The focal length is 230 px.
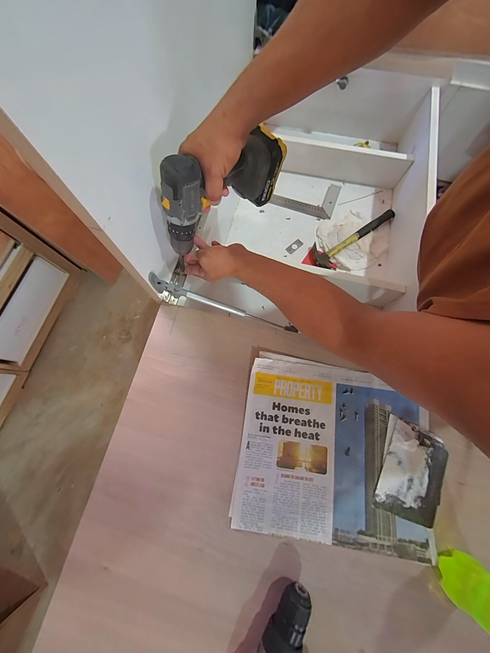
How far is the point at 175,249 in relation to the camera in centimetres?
42.4

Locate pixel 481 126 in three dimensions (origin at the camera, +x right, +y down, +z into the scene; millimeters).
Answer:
(1214, -1028, 1203)

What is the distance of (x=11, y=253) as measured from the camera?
1.02 meters

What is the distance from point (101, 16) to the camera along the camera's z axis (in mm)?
444

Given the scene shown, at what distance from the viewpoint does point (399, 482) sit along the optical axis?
1.247 feet

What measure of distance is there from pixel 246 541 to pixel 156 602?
0.14 m

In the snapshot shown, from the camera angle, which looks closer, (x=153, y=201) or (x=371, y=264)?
(x=153, y=201)

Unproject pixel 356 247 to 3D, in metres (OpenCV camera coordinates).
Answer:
(0.336, -0.236, 0.703)

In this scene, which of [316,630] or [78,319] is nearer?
[316,630]

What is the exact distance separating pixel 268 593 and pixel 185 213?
571 millimetres

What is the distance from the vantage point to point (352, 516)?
1.210 ft

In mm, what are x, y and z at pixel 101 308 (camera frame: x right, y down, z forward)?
(-800, -101, 1306)

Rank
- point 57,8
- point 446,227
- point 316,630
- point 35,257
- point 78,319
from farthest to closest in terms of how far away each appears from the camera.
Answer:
point 78,319, point 35,257, point 57,8, point 316,630, point 446,227

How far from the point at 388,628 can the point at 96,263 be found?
57.71 inches

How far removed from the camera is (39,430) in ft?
3.76

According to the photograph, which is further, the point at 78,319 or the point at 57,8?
the point at 78,319

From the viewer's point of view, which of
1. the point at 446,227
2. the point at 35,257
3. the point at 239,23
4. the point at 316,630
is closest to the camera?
the point at 446,227

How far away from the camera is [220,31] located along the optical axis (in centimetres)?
60.3

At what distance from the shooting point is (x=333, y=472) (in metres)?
0.39

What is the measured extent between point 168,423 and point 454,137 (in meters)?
1.94

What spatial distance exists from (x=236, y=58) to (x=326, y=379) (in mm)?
927

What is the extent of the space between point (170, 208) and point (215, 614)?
0.59 metres

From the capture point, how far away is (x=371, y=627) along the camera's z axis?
1.079 ft
